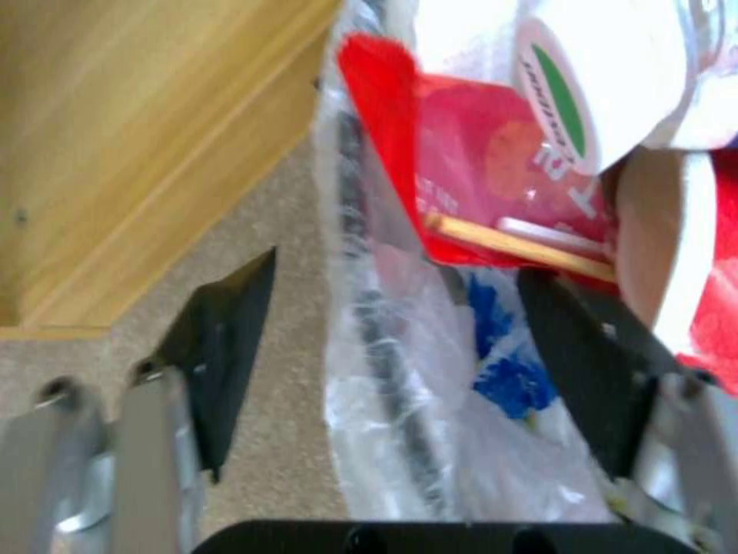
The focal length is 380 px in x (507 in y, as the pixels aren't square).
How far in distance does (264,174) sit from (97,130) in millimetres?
147

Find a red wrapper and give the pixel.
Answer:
(477,169)

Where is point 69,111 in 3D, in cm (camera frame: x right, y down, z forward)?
(-26.1, -11.0, 32.6)

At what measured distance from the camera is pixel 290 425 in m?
0.381

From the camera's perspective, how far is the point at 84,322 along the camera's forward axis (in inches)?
14.94

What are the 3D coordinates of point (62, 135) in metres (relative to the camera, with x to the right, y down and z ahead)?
(-0.267, -0.094, 0.325)

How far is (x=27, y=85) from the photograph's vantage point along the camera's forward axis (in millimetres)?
334

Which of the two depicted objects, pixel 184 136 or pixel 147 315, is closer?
pixel 184 136

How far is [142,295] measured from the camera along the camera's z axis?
0.410 meters

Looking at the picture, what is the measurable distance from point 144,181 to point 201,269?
10.9 cm

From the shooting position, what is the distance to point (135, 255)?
352mm

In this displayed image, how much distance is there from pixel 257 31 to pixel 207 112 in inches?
2.53

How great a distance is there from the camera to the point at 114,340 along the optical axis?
0.413 m

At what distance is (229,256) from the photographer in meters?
0.405

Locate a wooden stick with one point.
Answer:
[516,242]

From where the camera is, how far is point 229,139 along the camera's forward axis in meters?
0.320

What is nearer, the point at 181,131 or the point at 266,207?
the point at 181,131

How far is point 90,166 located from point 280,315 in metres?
0.193
